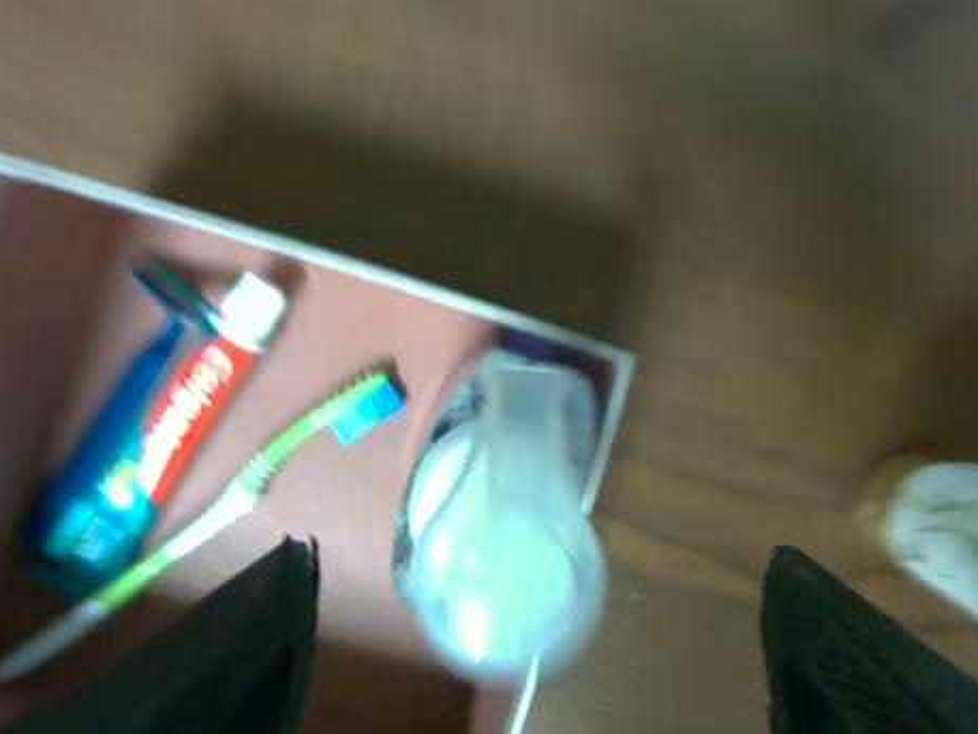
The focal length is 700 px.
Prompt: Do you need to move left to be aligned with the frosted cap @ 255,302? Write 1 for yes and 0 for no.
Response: 1

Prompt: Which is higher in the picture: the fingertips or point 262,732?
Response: The fingertips.

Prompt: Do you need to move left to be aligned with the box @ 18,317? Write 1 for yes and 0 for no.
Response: 1

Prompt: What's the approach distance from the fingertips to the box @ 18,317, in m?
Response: Around 0.134 m.

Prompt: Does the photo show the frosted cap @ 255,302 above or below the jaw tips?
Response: Above.

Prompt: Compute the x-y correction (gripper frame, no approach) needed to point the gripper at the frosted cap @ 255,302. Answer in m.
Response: 0.107 m left, 0.023 m down.

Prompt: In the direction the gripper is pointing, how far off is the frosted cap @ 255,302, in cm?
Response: Around 17.2 cm.

